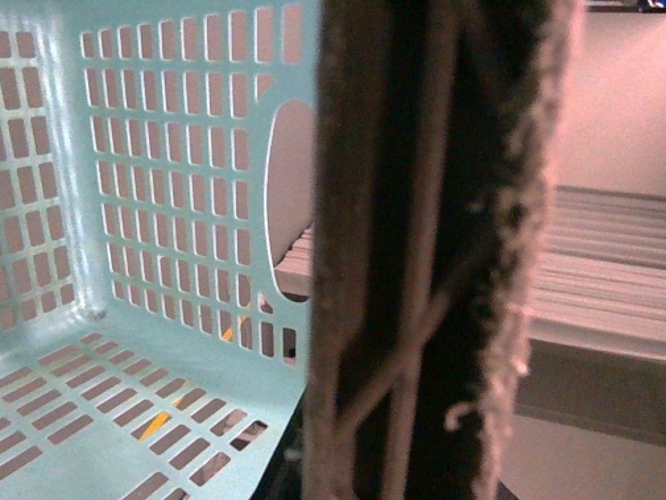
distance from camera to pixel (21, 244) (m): 0.301
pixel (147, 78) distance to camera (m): 0.276
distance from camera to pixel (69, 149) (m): 0.310
